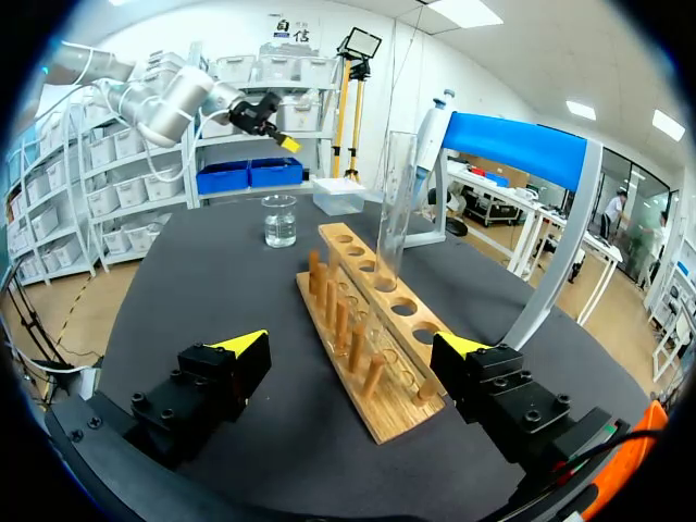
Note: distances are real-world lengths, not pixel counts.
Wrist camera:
distance from the spot at (487, 212) to the spot at (378, 72) - 7.5 feet
the spot at (417, 116) z-depth - 8.0 feet
the spot at (253, 269) z-depth - 1.1 feet
Distance (the spot at (417, 116), the spot at (486, 172)) - 4.1 feet
straight-line distance the spot at (253, 269) to the spot at (178, 207) - 6.3 feet
farther from lens, the spot at (178, 207) or the spot at (501, 213) - the spot at (501, 213)
viewer distance to the spot at (378, 72) - 6.4 feet
the spot at (486, 172) distance from viewpoint - 5.8 feet
